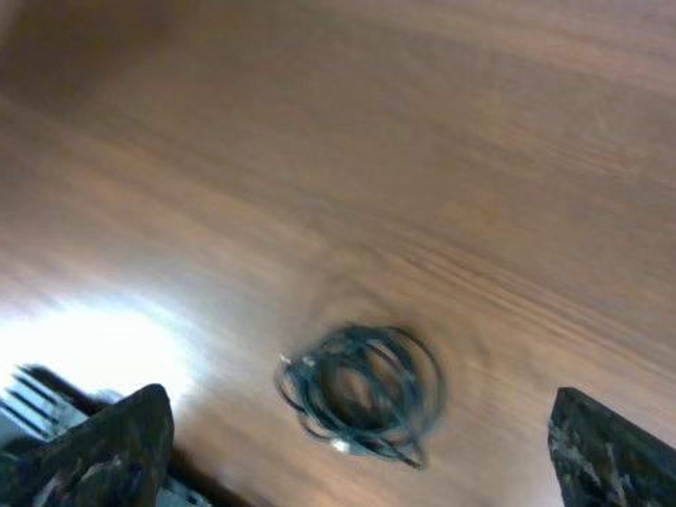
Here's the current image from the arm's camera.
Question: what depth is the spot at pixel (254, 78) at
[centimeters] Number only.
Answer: 60.7

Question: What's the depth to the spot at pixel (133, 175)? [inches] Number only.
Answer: 25.2

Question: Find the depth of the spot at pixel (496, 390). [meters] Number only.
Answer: 0.454

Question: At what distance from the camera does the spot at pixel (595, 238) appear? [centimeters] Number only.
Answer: 44.9

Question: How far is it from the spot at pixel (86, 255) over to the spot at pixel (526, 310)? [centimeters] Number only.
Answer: 56.8

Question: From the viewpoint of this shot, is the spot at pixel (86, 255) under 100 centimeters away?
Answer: Yes.

